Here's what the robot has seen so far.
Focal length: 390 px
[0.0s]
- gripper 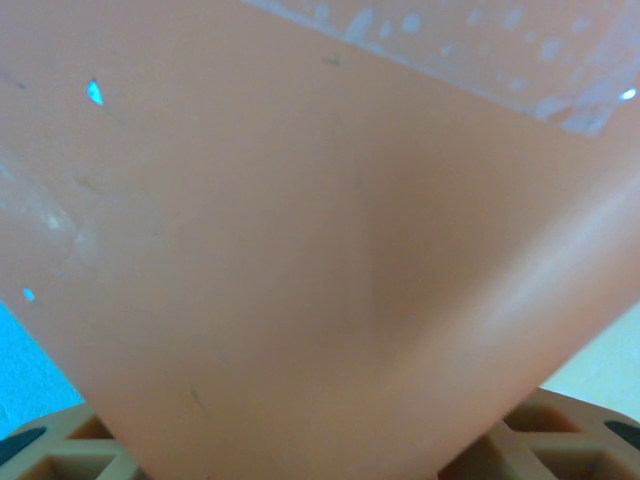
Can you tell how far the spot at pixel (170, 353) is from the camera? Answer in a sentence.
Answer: The camera depth at the spot at pixel (170, 353) is 4.9 cm.
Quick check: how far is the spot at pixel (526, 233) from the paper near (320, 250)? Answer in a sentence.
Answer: The distance separating the spot at pixel (526, 233) and the paper near (320, 250) is roughly 2.3 cm.
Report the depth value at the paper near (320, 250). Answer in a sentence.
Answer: Relative to the camera, the paper near (320, 250) sits at a depth of 4.5 cm.
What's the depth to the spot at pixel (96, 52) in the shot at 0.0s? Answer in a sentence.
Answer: Seen from the camera, the spot at pixel (96, 52) in the shot at 0.0s lies at a depth of 4.6 cm.
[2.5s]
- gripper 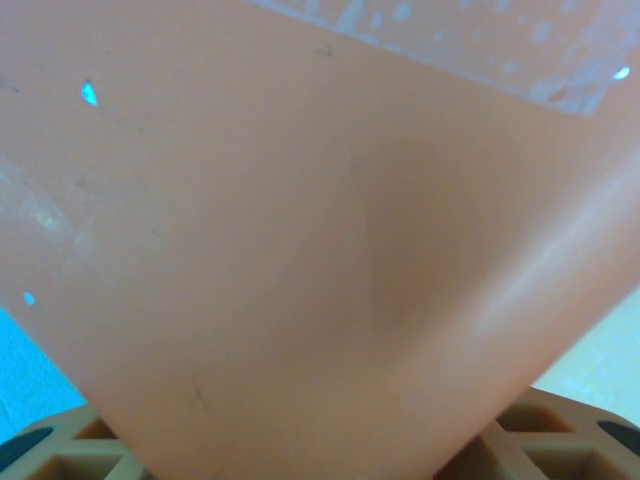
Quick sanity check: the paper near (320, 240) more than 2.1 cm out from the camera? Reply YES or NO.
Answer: YES
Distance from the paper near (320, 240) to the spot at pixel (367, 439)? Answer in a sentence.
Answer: Going straight from the spot at pixel (367, 439) to the paper near (320, 240) covers 2.8 cm.
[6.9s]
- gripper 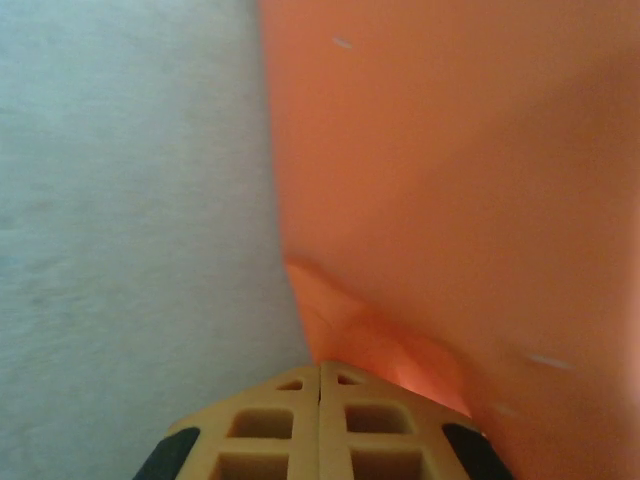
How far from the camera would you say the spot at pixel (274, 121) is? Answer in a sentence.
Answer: The estimated depth of the spot at pixel (274, 121) from the camera is 8.4 cm.
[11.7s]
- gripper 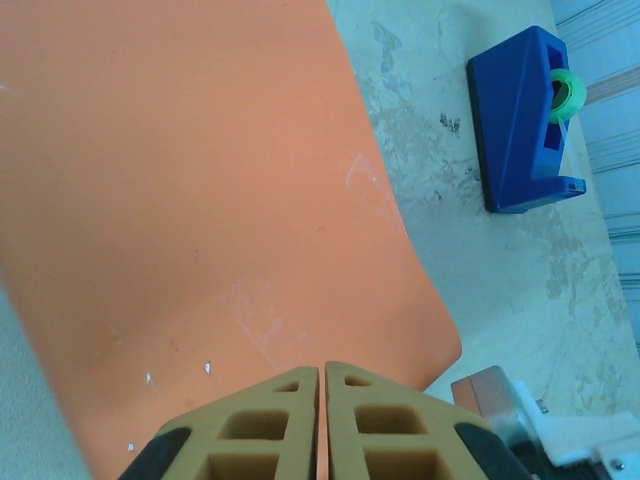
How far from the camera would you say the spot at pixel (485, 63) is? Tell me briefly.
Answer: The spot at pixel (485, 63) sits 36.0 cm from the camera.
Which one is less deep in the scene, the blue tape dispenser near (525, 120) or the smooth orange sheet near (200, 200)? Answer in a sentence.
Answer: Out of the blue tape dispenser near (525, 120) and the smooth orange sheet near (200, 200), closest to the camera is the smooth orange sheet.
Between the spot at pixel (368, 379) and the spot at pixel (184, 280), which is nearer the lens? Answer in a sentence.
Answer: Out of the spot at pixel (184, 280) and the spot at pixel (368, 379), closest to the camera is the spot at pixel (368, 379).
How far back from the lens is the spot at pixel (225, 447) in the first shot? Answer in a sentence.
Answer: The camera is separated from the spot at pixel (225, 447) in the first shot by 5.2 cm.
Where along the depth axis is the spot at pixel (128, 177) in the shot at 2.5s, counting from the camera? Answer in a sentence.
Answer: The camera is separated from the spot at pixel (128, 177) in the shot at 2.5s by 4.7 cm.
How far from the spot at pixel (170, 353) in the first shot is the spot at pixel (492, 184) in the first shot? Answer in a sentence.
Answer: The spot at pixel (492, 184) in the first shot and the spot at pixel (170, 353) in the first shot are 4.3 cm apart.
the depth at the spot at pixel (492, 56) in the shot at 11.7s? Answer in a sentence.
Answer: The picture puts the spot at pixel (492, 56) in the shot at 11.7s at a depth of 35.5 cm.
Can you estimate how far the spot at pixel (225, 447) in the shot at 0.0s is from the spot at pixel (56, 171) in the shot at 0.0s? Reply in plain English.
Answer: Straight-line distance, the spot at pixel (56, 171) in the shot at 0.0s to the spot at pixel (225, 447) in the shot at 0.0s: 4.2 cm.
